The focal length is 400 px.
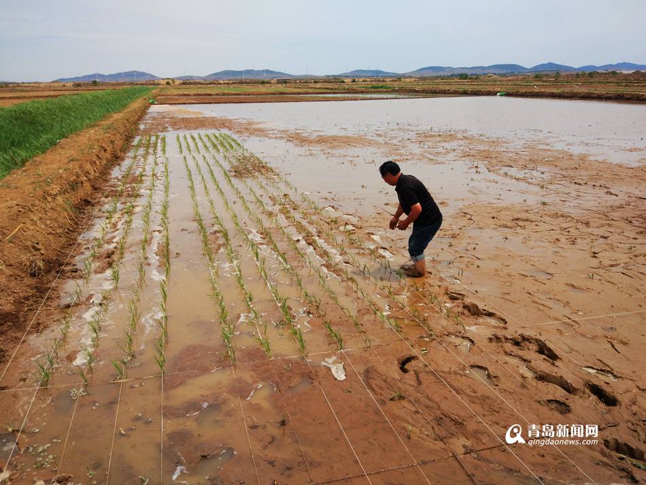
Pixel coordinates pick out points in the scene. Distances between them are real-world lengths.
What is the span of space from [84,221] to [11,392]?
4.50 meters

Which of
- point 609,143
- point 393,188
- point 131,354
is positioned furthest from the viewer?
point 609,143

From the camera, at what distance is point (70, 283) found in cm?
477

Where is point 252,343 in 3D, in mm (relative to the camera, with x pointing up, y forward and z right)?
(-931, 3652, -647)

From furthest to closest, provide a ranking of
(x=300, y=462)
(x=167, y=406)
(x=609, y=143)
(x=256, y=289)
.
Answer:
1. (x=609, y=143)
2. (x=256, y=289)
3. (x=167, y=406)
4. (x=300, y=462)

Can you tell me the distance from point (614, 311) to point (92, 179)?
10.1 metres

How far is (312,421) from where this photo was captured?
108 inches

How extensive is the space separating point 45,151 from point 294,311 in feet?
35.4

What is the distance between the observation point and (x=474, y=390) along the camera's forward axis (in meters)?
3.03

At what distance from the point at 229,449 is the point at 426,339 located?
1970 mm

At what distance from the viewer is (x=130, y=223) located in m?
6.75

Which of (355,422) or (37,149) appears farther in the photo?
(37,149)

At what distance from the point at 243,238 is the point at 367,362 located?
3.40m

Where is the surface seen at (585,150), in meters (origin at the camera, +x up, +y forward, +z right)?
(2.96, 12.83, 8.46)

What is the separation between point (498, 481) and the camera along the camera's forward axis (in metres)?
2.32

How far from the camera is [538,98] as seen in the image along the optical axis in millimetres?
34812

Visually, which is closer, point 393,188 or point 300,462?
point 300,462

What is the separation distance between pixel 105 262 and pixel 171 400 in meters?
3.06

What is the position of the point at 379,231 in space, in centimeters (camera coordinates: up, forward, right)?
(18, 643, 91)

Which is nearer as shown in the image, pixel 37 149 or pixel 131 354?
pixel 131 354

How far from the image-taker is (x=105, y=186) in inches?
364

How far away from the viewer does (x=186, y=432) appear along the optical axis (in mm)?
2689

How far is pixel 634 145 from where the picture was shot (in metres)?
13.5
